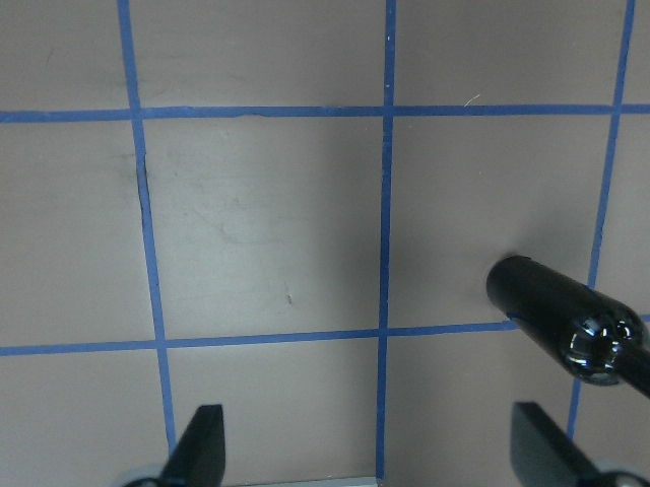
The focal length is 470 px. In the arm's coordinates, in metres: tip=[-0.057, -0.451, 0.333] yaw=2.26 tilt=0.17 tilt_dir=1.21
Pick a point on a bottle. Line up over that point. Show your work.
Bottle: at (587, 330)
Going straight down, the gripper lands at: (311, 220)
Offset right in the picture ≈ 0.206 m
Offset up in the picture ≈ -0.062 m
Picture right, in the arm's axes = (cos(yaw), sin(yaw)) = (cos(2.26), sin(2.26)) = (-0.636, 0.772)
Picture up, in the arm's axes = (-sin(yaw), cos(yaw)) = (-0.772, -0.636)
Move = offset right × picture right + offset up × picture up = 0.206 × (-0.636, 0.772) + (-0.062) × (-0.772, -0.636) = (-0.083, 0.198) m
Goal = tip + move = (-0.057, -0.451) + (-0.083, 0.198) = (-0.140, -0.253) m
Length of the move = √((-0.083)² + 0.198²) = 0.215 m
Lined up already (within 0.02 m)? 0.215 ≥ 0.02, so no
